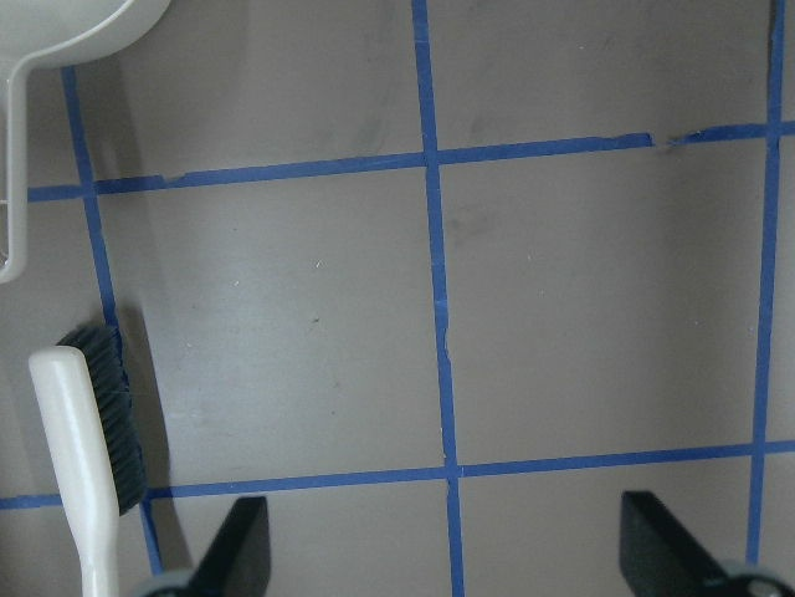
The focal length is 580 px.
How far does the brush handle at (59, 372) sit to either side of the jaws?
9.3 in to the left, approximately.
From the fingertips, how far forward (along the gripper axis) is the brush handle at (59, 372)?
About 8.4 in, forward only.
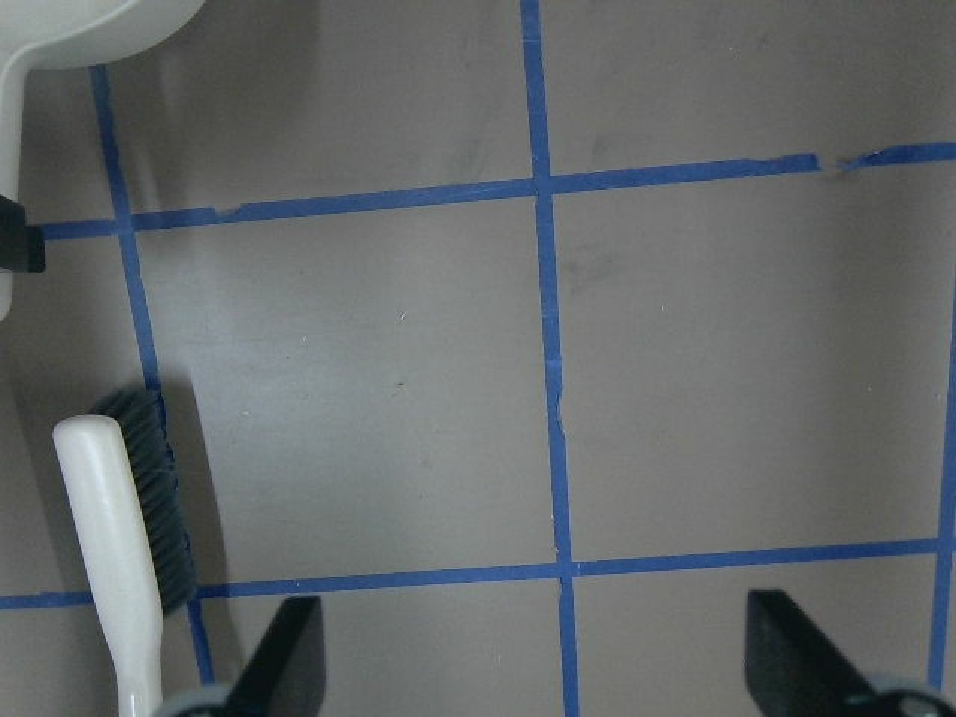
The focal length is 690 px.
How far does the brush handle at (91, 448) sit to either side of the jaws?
8.8 in to the left, approximately.
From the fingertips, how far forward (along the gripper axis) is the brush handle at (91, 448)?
About 8.3 in, forward only.
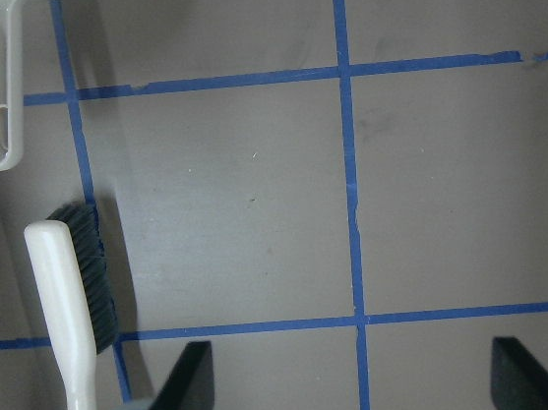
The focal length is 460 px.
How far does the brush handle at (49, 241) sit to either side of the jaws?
9.2 in to the left, approximately.
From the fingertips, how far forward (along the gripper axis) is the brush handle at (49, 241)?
About 8.4 in, forward only.
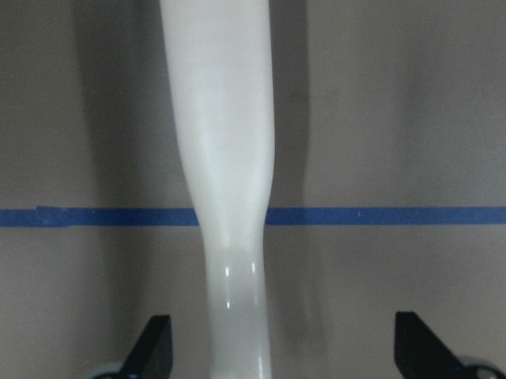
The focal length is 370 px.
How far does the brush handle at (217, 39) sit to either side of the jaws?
1.0 in to the left, approximately.
